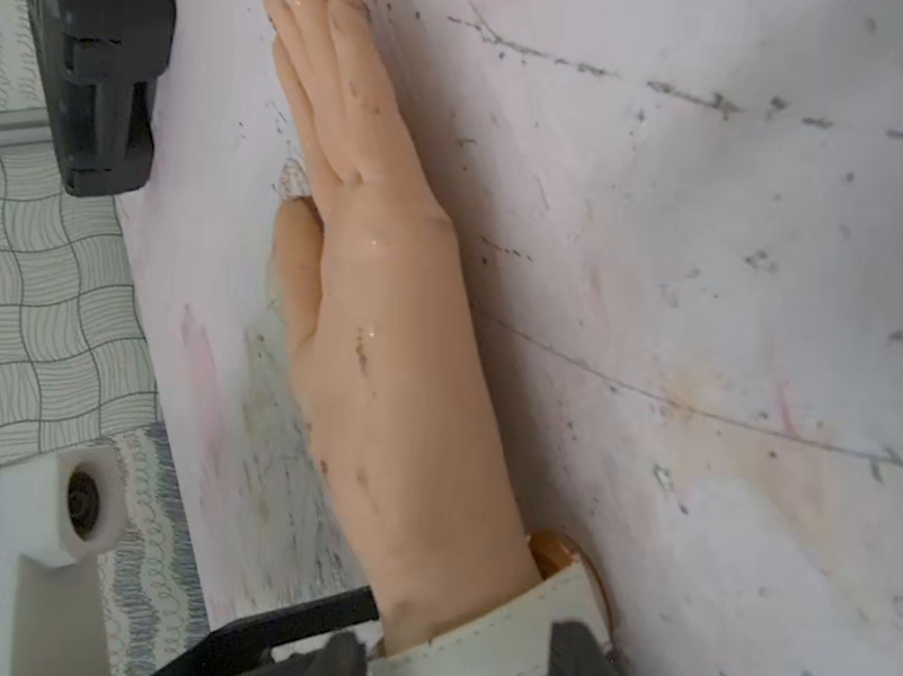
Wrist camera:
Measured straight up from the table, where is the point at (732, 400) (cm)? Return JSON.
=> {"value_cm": 0.0}
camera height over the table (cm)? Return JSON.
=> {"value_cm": 10.6}
